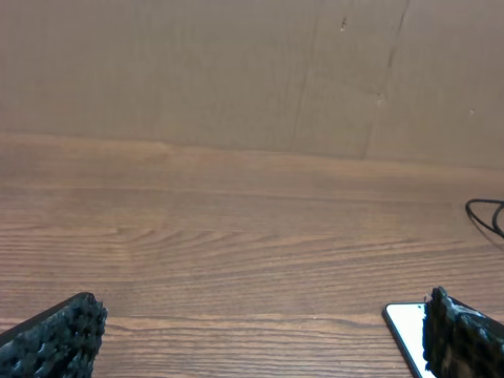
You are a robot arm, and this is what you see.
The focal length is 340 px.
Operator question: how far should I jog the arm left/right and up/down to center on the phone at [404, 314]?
right: 13.1 centimetres; down: 17.5 centimetres
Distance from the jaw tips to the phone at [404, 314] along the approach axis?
16.6 centimetres
